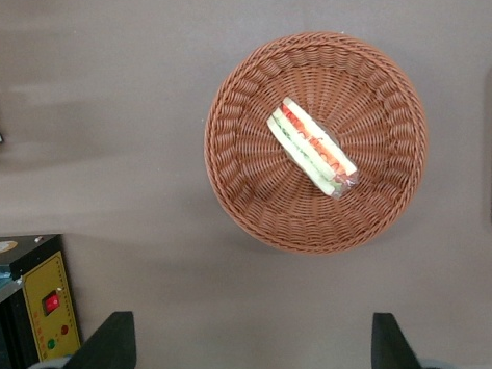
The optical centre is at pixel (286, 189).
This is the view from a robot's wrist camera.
Along the camera axes (x right, y forward, z up), how far is the sandwich from the camera in each direction? Give signed values in inches.
(1.2, 19.5, 2.0)
